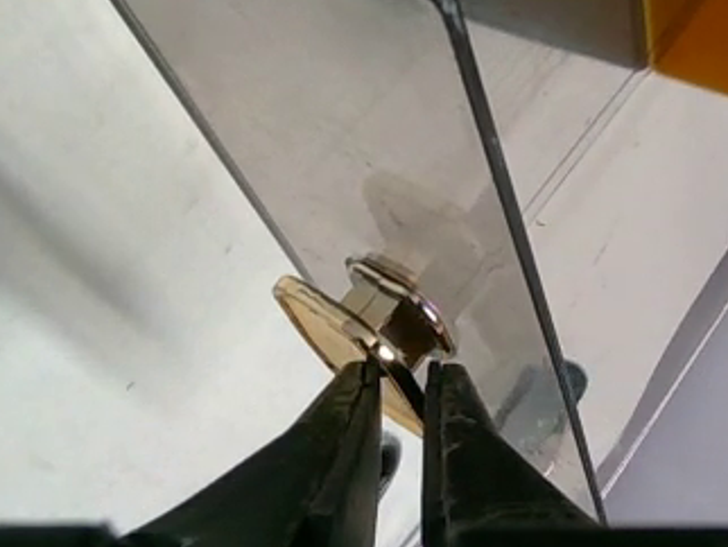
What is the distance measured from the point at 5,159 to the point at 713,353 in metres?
0.747

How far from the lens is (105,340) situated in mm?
260

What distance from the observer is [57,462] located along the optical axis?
26.4 cm

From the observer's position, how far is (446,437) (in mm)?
105

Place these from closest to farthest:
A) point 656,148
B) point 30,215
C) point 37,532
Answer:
point 37,532 < point 30,215 < point 656,148

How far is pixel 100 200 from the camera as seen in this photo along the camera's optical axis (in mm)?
240

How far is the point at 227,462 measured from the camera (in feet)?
1.072

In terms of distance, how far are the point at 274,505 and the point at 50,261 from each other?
0.549 ft

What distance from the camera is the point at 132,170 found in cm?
24.4

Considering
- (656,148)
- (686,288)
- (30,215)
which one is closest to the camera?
(30,215)

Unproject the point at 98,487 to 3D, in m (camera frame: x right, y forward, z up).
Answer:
(-0.082, 0.281, -0.066)

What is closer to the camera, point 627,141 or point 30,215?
point 30,215

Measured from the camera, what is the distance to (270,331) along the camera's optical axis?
1.038 feet

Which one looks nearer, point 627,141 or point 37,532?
point 37,532

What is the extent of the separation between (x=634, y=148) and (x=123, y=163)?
353 millimetres

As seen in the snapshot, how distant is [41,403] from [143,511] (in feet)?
0.225

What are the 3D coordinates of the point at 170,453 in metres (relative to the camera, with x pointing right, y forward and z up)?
(-0.064, 0.300, -0.060)

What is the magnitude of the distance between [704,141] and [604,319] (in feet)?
0.486

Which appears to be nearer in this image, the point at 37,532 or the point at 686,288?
the point at 37,532

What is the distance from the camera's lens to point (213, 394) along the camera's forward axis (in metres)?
0.306

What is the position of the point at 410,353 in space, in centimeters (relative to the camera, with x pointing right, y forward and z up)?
(0.8, 15.0, -1.4)

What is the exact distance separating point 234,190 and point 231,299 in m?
0.038

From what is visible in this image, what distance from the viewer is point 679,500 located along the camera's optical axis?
76.6 centimetres
